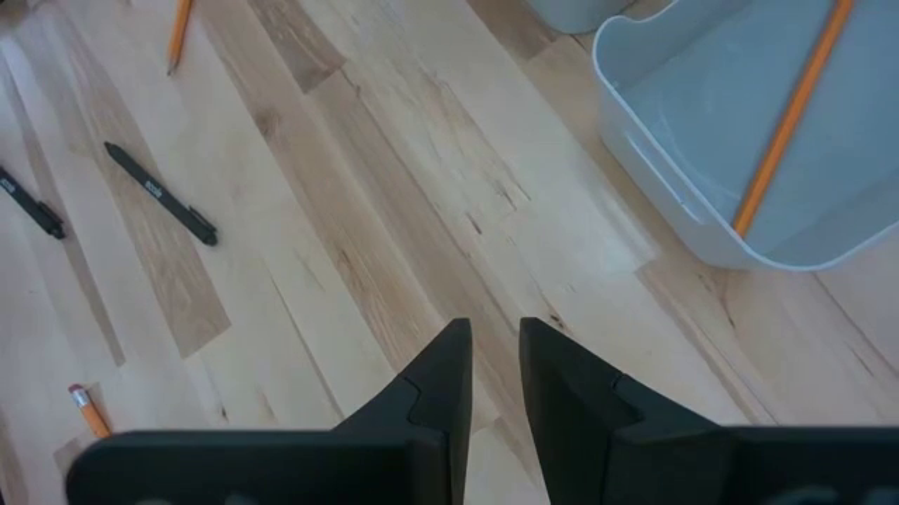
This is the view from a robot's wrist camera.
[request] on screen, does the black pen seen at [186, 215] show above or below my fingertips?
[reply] Above
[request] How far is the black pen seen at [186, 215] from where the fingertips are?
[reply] 31 centimetres
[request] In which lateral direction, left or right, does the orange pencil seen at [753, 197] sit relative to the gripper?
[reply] Right
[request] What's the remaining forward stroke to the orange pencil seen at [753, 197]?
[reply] 15 centimetres
